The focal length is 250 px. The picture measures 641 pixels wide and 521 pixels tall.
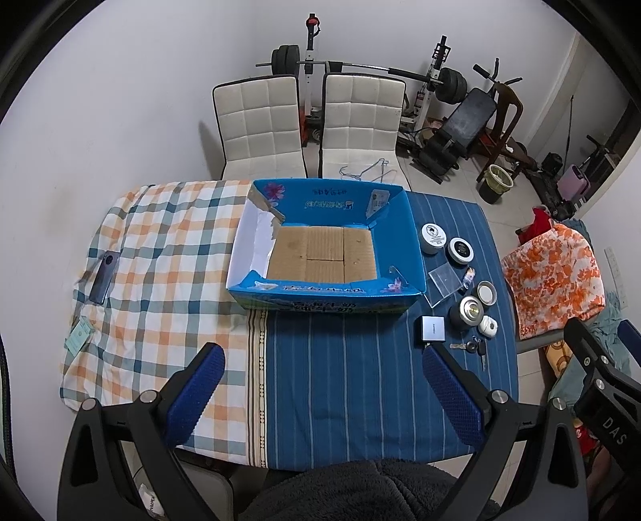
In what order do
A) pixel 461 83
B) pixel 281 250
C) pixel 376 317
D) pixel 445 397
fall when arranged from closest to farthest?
pixel 445 397 → pixel 376 317 → pixel 281 250 → pixel 461 83

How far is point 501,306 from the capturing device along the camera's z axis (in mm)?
506

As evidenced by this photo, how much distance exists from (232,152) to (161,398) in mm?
1287

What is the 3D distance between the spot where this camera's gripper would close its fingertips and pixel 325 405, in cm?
35.2

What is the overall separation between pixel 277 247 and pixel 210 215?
216mm

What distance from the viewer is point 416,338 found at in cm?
47.1

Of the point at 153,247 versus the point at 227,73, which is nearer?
the point at 153,247

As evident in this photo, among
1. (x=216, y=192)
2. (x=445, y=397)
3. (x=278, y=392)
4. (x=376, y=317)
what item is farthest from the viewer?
(x=216, y=192)

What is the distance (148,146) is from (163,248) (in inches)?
19.75

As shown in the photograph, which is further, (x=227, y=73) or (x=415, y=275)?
(x=227, y=73)

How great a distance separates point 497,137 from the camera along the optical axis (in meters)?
1.439

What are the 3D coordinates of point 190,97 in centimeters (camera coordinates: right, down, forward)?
(-63.4, -83.9, 83.2)

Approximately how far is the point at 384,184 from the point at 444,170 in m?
1.520

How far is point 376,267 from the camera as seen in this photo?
528mm

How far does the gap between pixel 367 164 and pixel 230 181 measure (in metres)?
0.748

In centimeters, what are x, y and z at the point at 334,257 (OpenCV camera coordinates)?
(2.7, -3.3, 54.3)

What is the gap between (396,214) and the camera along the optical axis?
0.503m

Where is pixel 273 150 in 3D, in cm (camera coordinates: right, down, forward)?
(-24.9, -62.4, 112.8)

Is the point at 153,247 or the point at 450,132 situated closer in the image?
the point at 153,247

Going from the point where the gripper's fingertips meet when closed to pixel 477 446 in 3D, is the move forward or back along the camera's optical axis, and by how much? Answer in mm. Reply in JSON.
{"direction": "back", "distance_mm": 74}

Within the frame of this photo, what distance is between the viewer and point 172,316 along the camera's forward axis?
1.528 feet

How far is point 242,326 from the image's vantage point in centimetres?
46.8

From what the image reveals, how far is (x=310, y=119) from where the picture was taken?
1.706 m

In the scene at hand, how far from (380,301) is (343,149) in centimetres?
103.0

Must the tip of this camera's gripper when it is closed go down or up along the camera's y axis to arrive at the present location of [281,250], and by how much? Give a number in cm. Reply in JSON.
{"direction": "up", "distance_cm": 8.3}

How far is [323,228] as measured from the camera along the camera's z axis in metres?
0.572

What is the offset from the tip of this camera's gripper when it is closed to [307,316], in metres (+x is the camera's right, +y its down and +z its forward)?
(-0.028, 0.053, 0.352)
